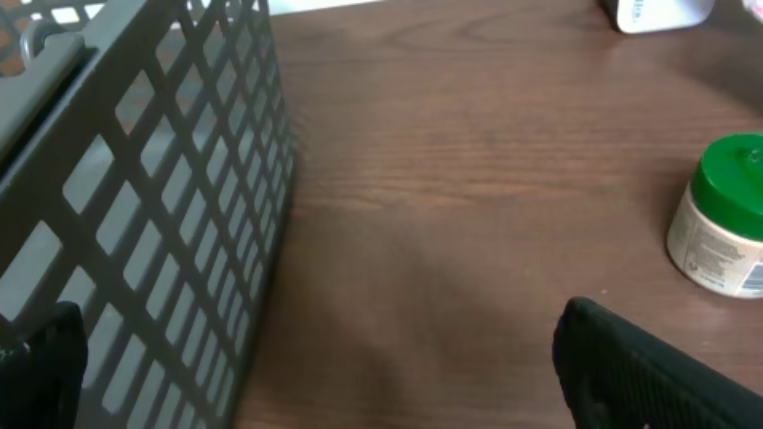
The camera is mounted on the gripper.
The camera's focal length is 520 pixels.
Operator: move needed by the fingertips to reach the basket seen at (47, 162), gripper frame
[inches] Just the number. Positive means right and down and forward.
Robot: [-2.7, -0.4, 1.7]
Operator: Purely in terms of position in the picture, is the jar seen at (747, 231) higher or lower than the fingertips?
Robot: higher
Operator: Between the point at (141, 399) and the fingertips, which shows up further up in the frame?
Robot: the fingertips
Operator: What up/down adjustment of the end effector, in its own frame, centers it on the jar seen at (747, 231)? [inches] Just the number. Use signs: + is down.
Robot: 3.9
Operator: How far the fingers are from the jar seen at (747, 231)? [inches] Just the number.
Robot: 12.0
